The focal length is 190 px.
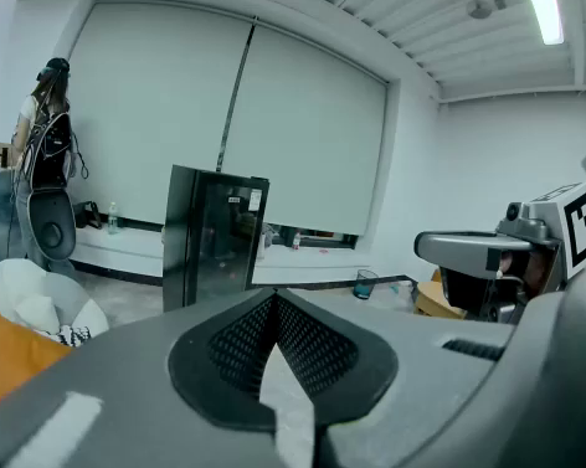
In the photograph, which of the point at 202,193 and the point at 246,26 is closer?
the point at 202,193

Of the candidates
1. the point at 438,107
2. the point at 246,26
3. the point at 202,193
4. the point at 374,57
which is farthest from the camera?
the point at 438,107

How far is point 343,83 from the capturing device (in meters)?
1.576

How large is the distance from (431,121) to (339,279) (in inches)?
96.86

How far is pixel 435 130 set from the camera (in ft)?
6.785

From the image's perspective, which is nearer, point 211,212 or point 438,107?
point 211,212

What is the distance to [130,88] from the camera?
35.76 inches

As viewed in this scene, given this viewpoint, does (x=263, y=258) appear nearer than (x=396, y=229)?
Yes

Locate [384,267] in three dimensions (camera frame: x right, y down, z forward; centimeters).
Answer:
(119.3, 46.3, 239.0)

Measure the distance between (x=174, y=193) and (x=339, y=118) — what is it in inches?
67.77

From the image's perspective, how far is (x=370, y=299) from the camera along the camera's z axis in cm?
204.4

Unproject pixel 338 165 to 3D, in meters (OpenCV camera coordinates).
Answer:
(0.485, -0.703, 1.852)

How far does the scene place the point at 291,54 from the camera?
4.245ft

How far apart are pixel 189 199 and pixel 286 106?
4.442 ft

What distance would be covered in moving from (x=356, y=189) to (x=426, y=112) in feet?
5.058

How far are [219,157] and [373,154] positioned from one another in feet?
5.549

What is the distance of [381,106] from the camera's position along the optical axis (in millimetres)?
1824

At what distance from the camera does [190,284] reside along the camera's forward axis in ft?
2.561

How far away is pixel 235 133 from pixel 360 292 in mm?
2058

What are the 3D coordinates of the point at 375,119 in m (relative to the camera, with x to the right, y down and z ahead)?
(0.998, -1.293, 1.848)

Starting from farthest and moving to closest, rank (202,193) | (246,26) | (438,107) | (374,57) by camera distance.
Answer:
(438,107), (374,57), (246,26), (202,193)

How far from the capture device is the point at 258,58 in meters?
1.221

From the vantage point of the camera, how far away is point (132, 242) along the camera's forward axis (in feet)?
4.011
